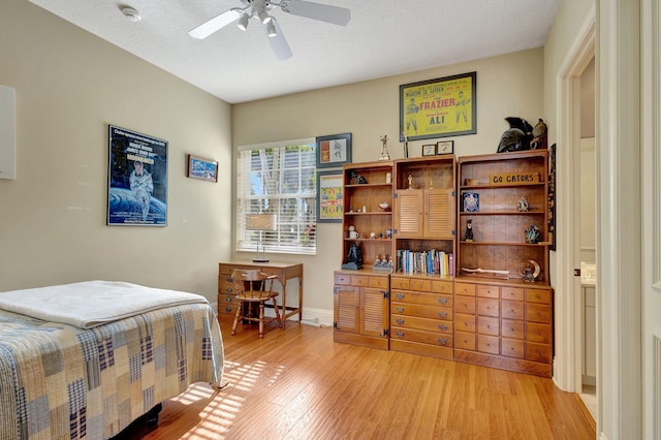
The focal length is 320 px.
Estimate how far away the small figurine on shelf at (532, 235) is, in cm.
298.0
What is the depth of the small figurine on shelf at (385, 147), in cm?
368.4
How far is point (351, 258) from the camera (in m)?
3.703
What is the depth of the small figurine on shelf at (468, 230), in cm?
326.8
